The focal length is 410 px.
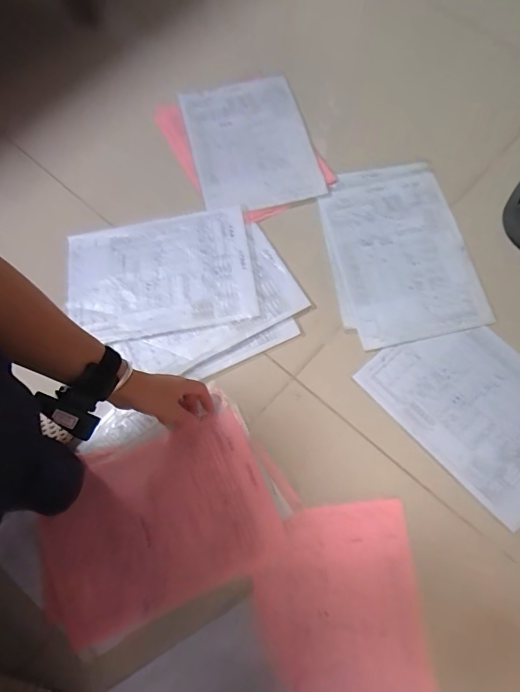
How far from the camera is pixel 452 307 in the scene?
2.022 ft

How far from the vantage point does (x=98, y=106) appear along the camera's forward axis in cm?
92.7

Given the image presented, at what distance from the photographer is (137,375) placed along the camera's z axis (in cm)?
48.1

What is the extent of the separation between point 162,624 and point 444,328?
0.560 m

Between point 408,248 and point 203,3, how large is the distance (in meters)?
1.069

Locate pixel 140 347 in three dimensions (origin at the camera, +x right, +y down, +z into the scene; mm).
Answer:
(-179, 5, 629)

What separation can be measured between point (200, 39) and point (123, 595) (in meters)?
1.493

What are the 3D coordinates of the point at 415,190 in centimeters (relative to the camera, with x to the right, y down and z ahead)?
(26.5, -26.1, 69.6)

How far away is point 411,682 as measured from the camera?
0.433 m

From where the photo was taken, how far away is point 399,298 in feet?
2.073

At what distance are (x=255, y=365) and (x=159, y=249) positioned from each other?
10.05 inches

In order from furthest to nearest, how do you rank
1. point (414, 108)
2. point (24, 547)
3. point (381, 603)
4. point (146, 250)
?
point (414, 108) > point (146, 250) > point (24, 547) > point (381, 603)

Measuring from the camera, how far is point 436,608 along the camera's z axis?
0.465 meters

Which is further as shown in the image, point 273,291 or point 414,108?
point 414,108

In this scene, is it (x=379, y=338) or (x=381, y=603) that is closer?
(x=381, y=603)

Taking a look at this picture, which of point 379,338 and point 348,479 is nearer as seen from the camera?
point 348,479

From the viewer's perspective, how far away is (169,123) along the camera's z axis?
2.627ft

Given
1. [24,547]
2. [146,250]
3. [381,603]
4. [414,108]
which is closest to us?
[381,603]

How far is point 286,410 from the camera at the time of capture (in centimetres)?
58.5

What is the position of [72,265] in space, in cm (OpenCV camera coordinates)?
(-30.5, -12.8, 69.8)

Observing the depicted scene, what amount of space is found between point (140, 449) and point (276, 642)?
30.6 centimetres

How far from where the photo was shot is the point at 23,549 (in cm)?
52.4

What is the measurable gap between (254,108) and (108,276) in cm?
41.3
